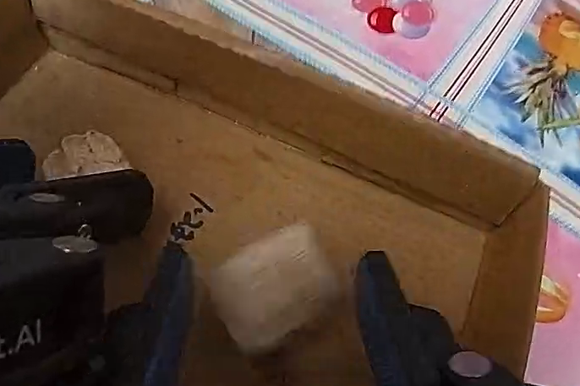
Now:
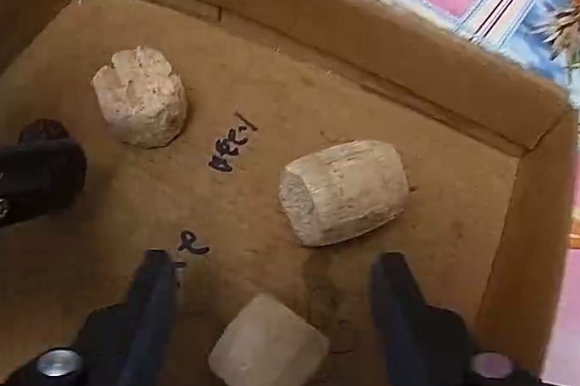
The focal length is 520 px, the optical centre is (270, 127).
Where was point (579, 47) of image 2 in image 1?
[552, 106]
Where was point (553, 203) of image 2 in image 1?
[521, 281]
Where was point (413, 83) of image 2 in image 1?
[373, 160]
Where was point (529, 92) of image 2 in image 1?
[497, 168]
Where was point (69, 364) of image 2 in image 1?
on the gripper
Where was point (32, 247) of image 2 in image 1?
out of view
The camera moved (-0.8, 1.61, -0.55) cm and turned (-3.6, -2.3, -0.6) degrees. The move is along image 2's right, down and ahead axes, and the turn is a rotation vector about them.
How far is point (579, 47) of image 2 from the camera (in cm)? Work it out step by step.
In image 1: (552, 106)
Lens distortion: too large to triangulate
Depth by eye ≈ 21.3 cm
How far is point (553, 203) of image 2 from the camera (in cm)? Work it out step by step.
In image 1: (521, 281)
Lens distortion: too large to triangulate
Depth by eye ≈ 13.5 cm
